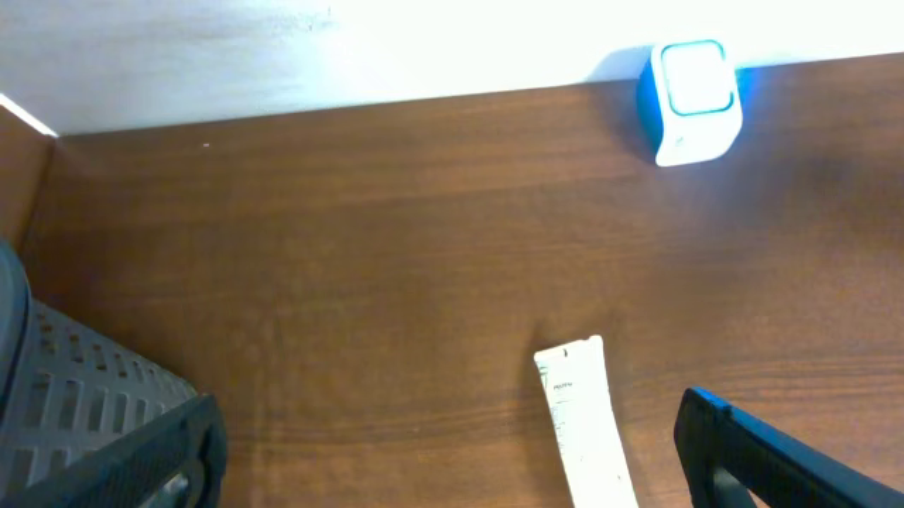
Q1. I need to line up with the grey gridded bin at [86, 390]. How far sideways (meters)?
A1. Maybe 0.227 meters to the left.

Q2. how far sideways is the white tube at [569, 364] from the tool tip
I need it in meters.
A2. Should be 0.112 meters to the right.

Q3. How far back from the lens is the grey gridded bin at [86, 390] (meters)?
A3. I'd say 0.281 meters.

Q4. Suppose you drive the end effector forward by 0.2 meters. Would you still come up short of the white tube at [569, 364]?
A4. Yes

